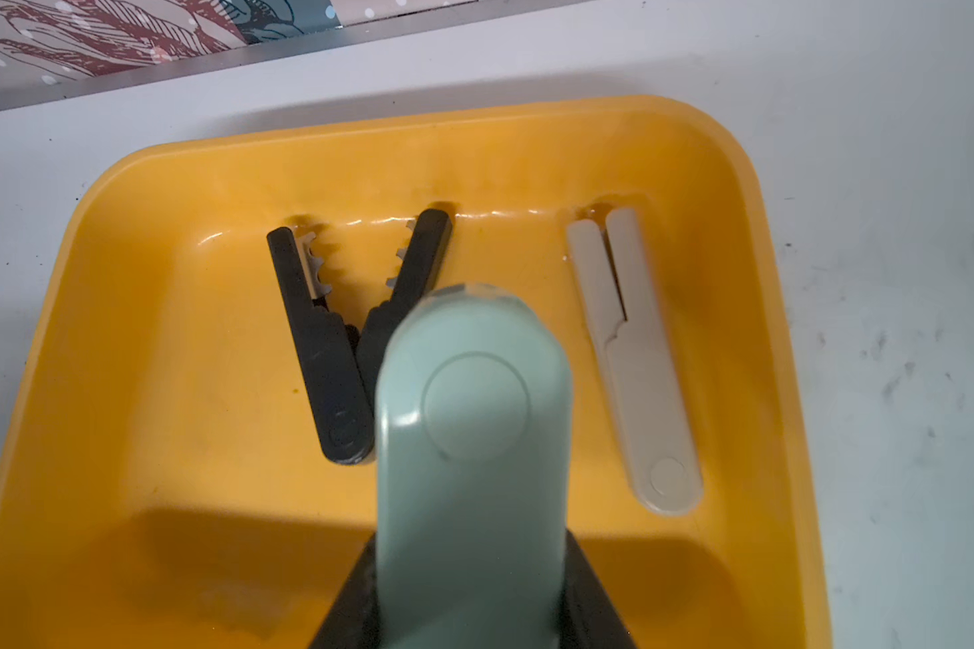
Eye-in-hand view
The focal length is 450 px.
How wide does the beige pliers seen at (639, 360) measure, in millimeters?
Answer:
34 millimeters
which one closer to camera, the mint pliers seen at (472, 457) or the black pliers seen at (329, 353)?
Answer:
the mint pliers
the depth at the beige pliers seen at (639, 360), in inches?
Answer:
8.6 inches
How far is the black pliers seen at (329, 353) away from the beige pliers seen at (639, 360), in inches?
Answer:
6.3 inches
